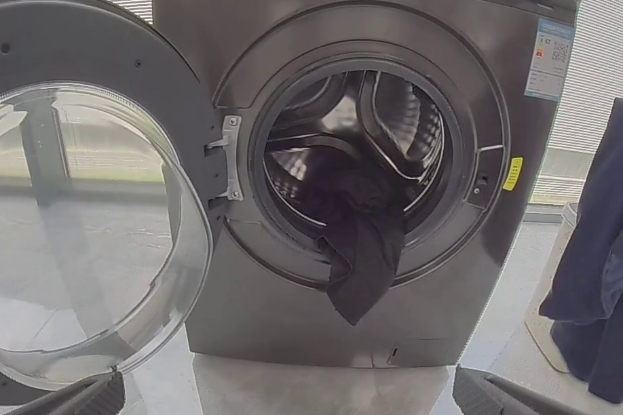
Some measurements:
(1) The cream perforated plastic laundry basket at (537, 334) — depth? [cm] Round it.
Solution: 74 centimeters
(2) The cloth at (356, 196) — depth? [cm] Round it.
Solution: 65 centimeters
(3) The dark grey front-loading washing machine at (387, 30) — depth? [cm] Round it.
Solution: 41 centimeters
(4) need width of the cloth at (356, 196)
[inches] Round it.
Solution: 5 inches
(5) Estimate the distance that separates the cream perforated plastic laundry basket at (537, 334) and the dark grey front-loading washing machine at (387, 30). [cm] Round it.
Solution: 84 centimeters
